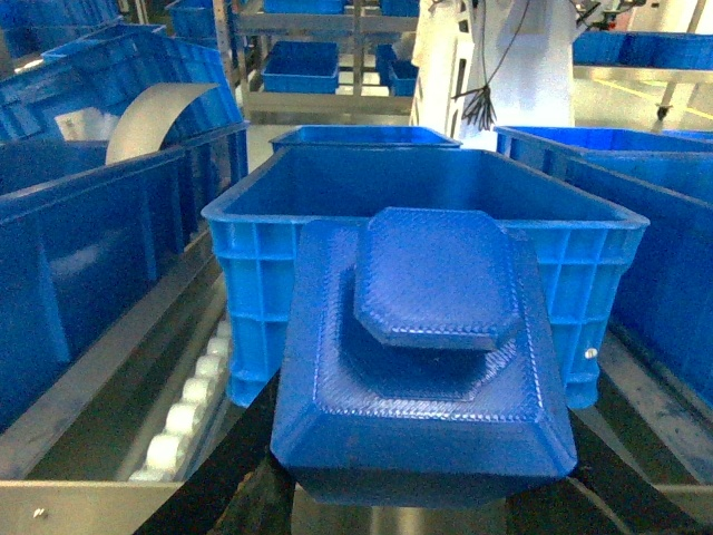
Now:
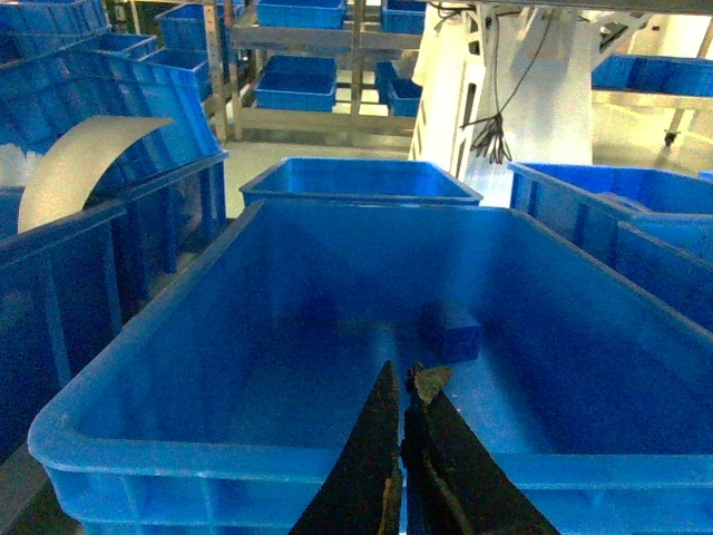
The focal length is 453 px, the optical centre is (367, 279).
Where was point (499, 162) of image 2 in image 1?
[487, 128]
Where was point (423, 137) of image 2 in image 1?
[421, 111]
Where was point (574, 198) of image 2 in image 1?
[541, 147]
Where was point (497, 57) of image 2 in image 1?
[484, 34]
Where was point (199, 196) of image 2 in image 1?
[228, 157]
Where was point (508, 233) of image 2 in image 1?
[481, 164]
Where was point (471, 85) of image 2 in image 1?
[462, 60]
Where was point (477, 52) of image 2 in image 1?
[466, 30]
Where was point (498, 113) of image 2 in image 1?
[486, 84]
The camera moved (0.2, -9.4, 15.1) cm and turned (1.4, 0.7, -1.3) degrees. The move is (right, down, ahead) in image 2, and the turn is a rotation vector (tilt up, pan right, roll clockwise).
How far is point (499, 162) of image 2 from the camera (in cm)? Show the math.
In image 1: (487, 128)
Lens distortion: small
Without the rotation = (487, 128) rotated by (-1.4, -0.7, 1.3) degrees = (483, 143)
Parallax in y = 143 − 162 = -19 px
Pixels from centre = 143 − 279 = -136 px
Depth = (focal length × move down − pixels from centre × move ahead) / parallax = (453 × (-9.4) − (-136) × 15.1) / (-19) = (-4258.2 − (-2053.6)) / (-19) = -2204.6 / (-19) = 116.0 cm
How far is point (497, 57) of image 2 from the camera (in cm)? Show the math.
In image 1: (484, 34)
Lens distortion: small
Without the rotation = (484, 34) rotated by (-1.4, -0.7, 1.3) degrees = (482, 51)
Parallax in x = 482 − 497 = -15 px
Pixels from centre = 482 − 367 = 115 px
Depth = (focal length × move right − pixels from centre × move ahead) / parallax = (453 × 0.2 − 115 × 15.1) / (-15) = (90.6 − 1736.5) / (-15) = -1645.9 / (-15) = 109.7 cm
